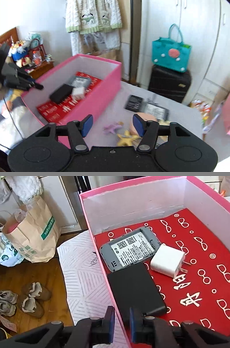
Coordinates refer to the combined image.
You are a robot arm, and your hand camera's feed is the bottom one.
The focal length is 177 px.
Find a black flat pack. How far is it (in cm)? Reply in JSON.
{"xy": [136, 292], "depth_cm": 24.3}
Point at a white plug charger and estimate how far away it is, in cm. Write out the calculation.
Position in the image: (167, 261)
Endpoints: (154, 254), (181, 267)
Apparent size = √((181 - 154)² + (267 - 254)²) = 30 px
True size ≈ 4.6 cm
Distance from the camera = focal length × true size / apparent size = 177 × 4.6 / 30 = 27.1 cm
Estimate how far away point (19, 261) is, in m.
1.06
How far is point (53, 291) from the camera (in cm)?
108.5
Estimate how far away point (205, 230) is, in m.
0.28
